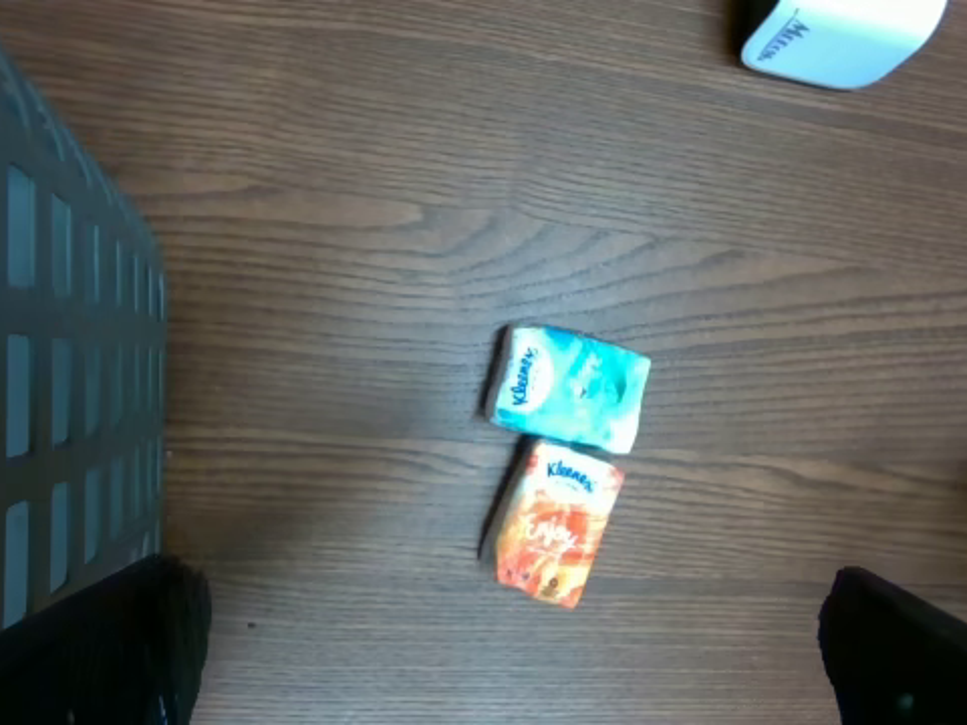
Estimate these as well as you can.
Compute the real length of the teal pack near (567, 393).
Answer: 7 centimeters
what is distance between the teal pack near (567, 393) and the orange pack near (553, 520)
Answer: 6 centimeters
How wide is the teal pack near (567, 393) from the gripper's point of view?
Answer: 5 centimeters
